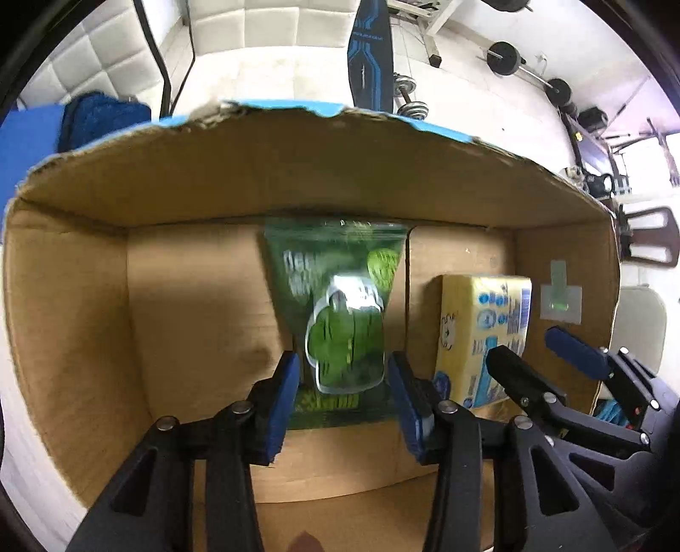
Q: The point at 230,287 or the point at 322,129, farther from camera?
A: point at 230,287
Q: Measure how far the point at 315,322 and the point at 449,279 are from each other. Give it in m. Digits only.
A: 0.095
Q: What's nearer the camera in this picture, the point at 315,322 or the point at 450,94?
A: point at 315,322
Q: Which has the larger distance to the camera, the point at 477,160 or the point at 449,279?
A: point at 449,279
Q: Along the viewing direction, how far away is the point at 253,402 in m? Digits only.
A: 0.080
